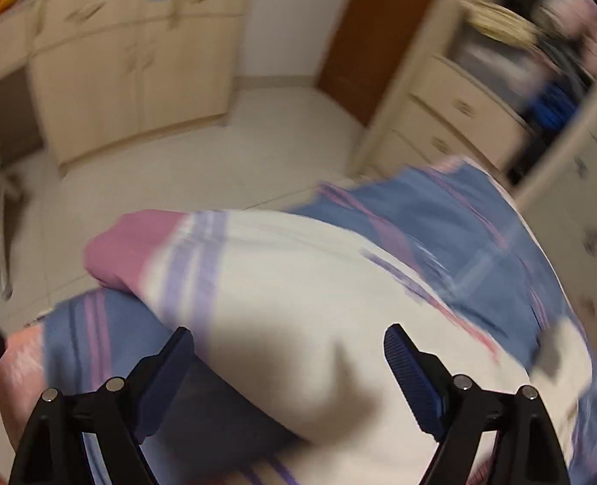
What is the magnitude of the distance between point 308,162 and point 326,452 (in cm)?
120.3

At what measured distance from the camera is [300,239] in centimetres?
24.2

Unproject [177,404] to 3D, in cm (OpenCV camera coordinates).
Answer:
(-9.0, 12.0, 15.7)

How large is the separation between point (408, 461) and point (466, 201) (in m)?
0.49

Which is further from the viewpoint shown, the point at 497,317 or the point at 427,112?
the point at 427,112

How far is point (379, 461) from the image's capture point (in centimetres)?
13.6

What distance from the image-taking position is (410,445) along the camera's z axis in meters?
0.15

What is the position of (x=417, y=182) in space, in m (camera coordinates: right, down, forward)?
(0.215, -0.111, 0.442)

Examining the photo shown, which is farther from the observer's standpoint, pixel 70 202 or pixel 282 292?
pixel 70 202

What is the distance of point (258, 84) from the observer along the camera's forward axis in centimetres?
153.8

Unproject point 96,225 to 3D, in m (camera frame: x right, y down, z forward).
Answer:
(-0.703, -0.073, 0.734)

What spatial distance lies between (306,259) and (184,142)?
1114 millimetres

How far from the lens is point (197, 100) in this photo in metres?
1.00

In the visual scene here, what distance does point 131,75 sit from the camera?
70.3 centimetres

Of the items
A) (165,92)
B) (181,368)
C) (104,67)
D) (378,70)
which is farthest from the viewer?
(378,70)

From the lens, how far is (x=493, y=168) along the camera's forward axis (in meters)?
0.73

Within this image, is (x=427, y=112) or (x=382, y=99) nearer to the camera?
(x=427, y=112)

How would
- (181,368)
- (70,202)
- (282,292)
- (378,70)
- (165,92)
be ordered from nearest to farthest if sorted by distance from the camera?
(181,368), (282,292), (70,202), (165,92), (378,70)

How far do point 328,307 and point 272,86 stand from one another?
1.82 meters

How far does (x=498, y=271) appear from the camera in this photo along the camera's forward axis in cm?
35.9

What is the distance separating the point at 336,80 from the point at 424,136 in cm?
104.6

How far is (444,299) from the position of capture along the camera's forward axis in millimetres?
269

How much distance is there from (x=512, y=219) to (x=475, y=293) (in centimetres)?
36.9
